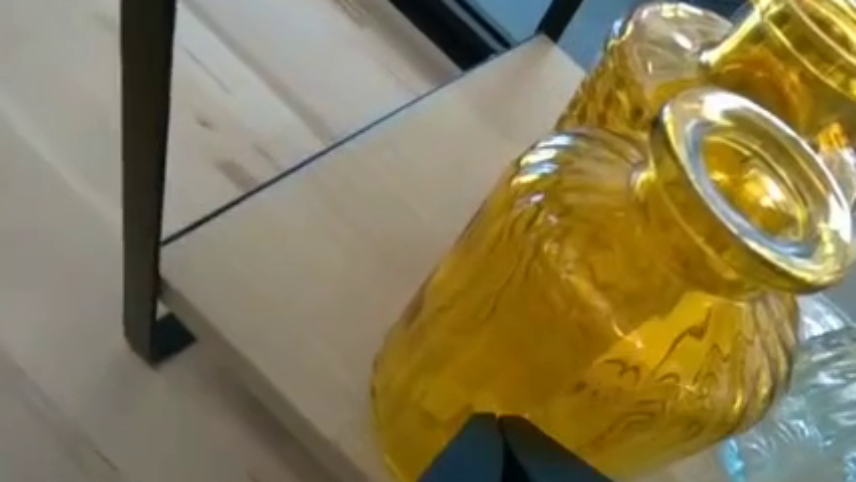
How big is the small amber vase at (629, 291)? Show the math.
Actual span ≈ 10.2 cm
Edge pixels: (371, 378), (850, 218)
Apparent span = sqrt((850 - 371)^2 + (378 - 218)^2) = 505 px
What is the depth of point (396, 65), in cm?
29.8
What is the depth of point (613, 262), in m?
0.10
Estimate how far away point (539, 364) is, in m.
0.12
